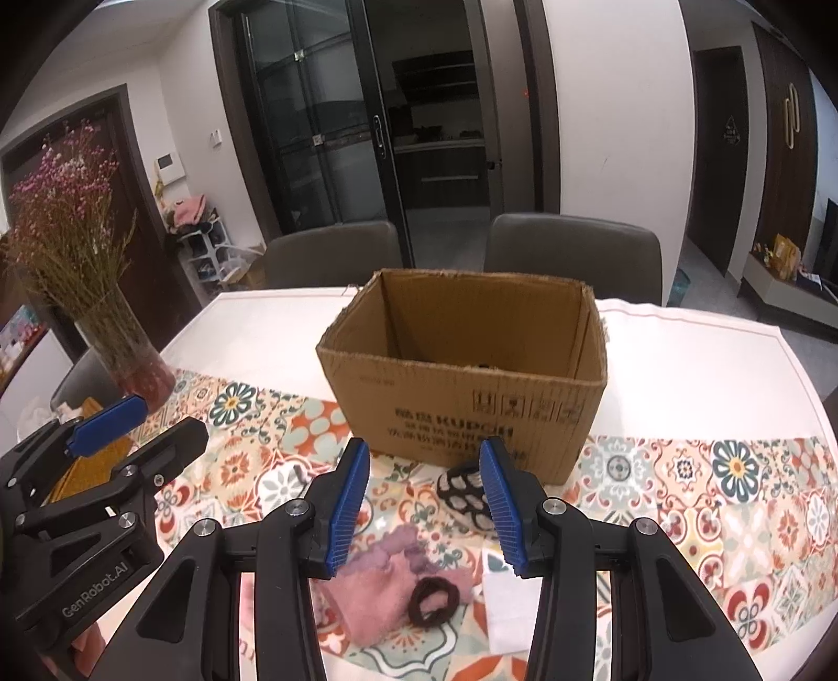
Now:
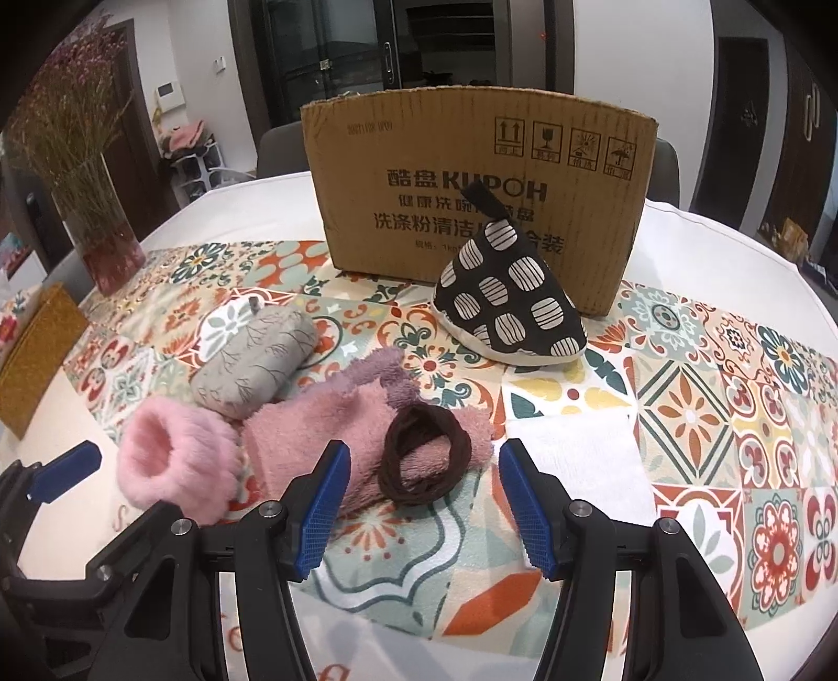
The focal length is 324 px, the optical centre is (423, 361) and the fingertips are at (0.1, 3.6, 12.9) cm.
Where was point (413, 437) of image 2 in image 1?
[426, 592]
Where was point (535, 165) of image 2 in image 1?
[504, 418]
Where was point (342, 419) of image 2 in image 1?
[384, 583]
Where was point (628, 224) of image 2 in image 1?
[575, 446]
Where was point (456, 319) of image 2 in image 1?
[452, 507]
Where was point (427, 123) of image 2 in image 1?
[420, 387]
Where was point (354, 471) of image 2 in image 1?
[395, 612]
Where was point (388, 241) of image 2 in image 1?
[399, 441]
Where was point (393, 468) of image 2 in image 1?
[416, 608]
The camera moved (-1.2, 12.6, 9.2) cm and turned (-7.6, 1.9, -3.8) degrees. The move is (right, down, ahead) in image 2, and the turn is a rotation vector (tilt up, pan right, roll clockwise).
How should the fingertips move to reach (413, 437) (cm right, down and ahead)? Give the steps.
Match in image 1: (426, 592)
Lens distortion: too large to triangulate
Estimated depth ≈ 15.1 cm
Right of the camera = (x - centre x) * depth / focal length = (413 - 423) * 15.1 / 324 = -0.5 cm
Down from the camera = (y - centre y) * depth / focal length = (437 - 361) * 15.1 / 324 = 3.5 cm
From the fingertips = (right, down, depth) - fingertips = (-0.5, 3.5, 15.1) - (0.1, 3.6, 12.9) = (-0.6, -0.1, 2.2) cm
Between the fingers? no
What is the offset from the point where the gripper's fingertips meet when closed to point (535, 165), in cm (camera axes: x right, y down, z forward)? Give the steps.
Match in image 1: (504, 418)
Lens distortion: too large to triangulate
Estimated depth ≈ 15.0 cm
Right of the camera ≈ 6.3 cm
Down from the camera ≈ -11.0 cm
From the fingertips = (right, down, depth) - fingertips = (6.3, -11.0, 15.0) - (0.1, 3.6, 12.9) = (6.2, -14.6, 2.1) cm
Between the fingers? no
